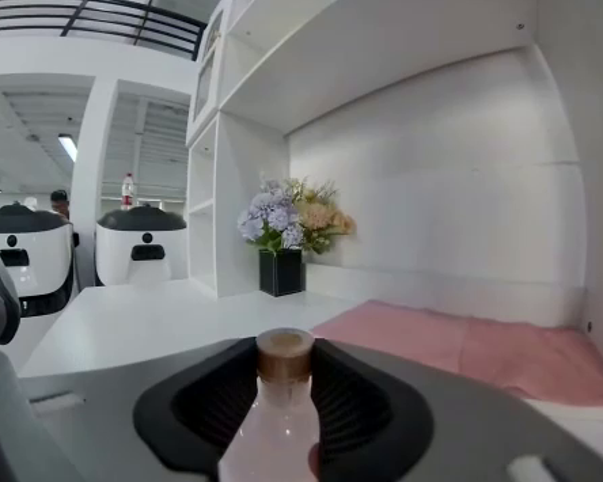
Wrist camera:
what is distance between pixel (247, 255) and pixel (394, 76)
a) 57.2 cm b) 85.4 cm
a

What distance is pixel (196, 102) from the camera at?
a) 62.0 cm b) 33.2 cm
a

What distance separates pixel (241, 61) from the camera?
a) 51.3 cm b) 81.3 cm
a

